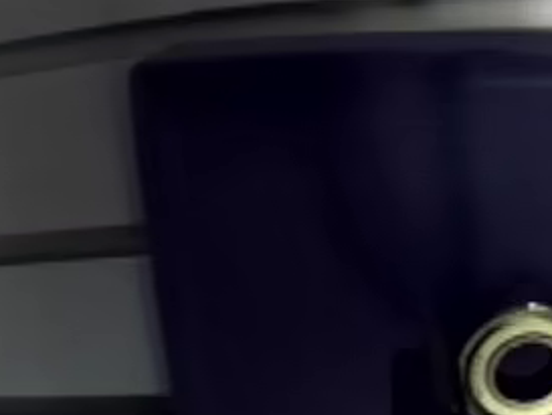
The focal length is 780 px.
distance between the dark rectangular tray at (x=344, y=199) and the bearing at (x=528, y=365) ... 0.058 meters
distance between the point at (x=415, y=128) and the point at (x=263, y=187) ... 0.037 meters
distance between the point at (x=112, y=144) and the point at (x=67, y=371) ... 0.068 meters
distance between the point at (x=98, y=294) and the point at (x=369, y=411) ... 0.078 meters
